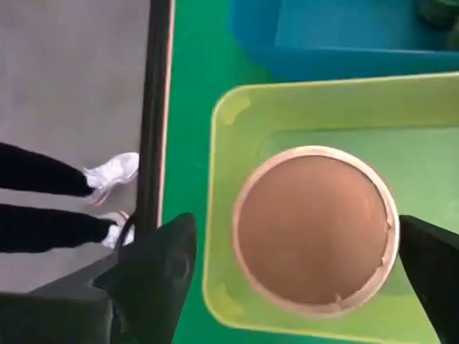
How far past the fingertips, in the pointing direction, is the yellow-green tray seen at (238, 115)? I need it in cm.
about 9.3 cm
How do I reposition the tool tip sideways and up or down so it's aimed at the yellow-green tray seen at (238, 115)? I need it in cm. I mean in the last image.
2.9 cm left, 2.3 cm up
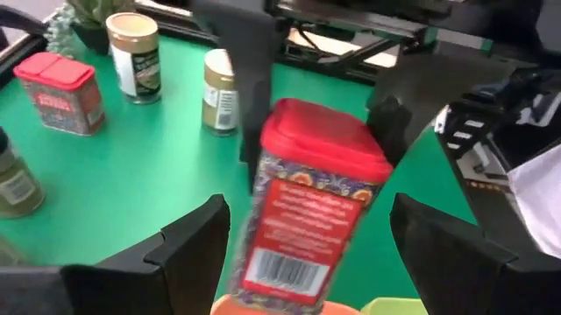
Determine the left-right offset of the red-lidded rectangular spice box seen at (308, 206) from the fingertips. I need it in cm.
0.1 cm left
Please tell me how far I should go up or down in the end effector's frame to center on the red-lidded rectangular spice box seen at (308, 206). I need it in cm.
0.5 cm up
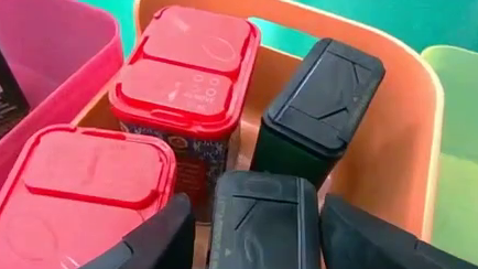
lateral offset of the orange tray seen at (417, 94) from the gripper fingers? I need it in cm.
7.0 cm right
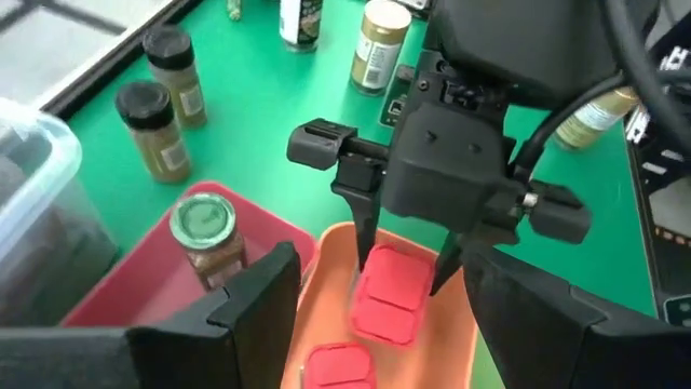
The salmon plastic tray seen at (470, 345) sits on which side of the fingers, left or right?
right
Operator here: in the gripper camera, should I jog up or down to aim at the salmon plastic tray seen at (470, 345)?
down
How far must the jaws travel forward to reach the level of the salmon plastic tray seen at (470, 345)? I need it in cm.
about 11.6 cm
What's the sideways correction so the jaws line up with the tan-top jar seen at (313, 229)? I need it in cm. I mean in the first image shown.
0.3 cm right
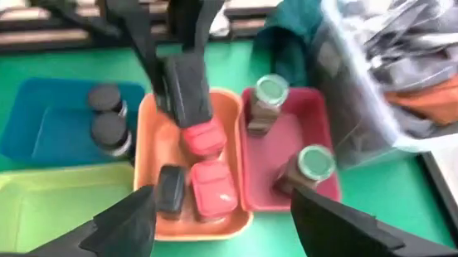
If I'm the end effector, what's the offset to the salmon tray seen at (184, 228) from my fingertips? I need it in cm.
3.0 cm left, 15.9 cm down, 19.3 cm forward
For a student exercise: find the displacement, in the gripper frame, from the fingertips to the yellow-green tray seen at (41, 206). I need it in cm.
24.2 cm left, 15.7 cm down, 24.1 cm forward
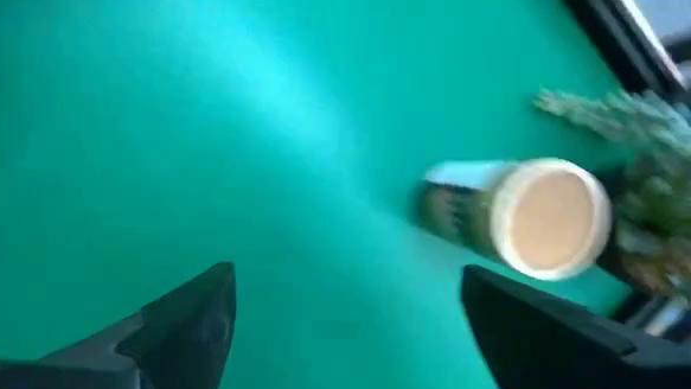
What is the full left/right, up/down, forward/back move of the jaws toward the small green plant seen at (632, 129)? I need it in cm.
22.1 cm right, 1.6 cm up, 18.6 cm forward
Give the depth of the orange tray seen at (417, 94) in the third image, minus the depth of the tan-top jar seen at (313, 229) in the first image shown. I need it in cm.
5.2 cm
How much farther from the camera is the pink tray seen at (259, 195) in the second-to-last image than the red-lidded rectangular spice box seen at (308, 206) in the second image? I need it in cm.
31.4 cm
